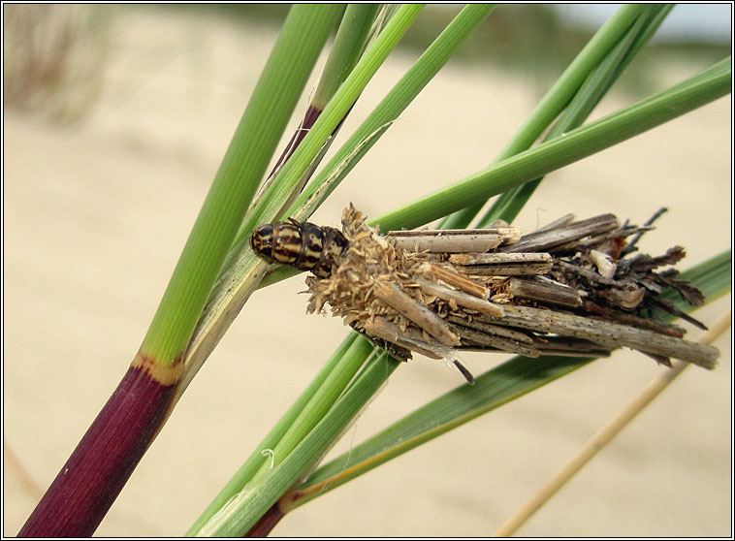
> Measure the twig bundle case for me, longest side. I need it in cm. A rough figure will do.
around 4 cm
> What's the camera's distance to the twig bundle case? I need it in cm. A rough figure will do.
around 9 cm
